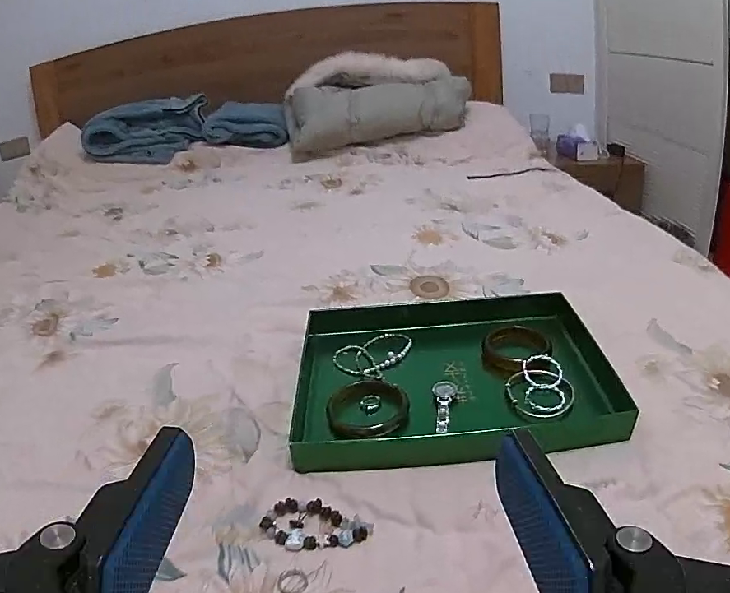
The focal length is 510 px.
Relative to the camera, point (137, 206) sits at a depth of one thousand one hundred eighty millimetres.
The tray at (614, 388) lies at roughly four hundred thirty-four millimetres from the camera.
The camera depth at the soft quilt at (3, 363) is five hundred fifty-six millimetres.
Depth comparison of point (103, 85) and point (15, 530): the farther is point (103, 85).
From the lens, point (561, 220) is about eight hundred ninety-seven millimetres away.
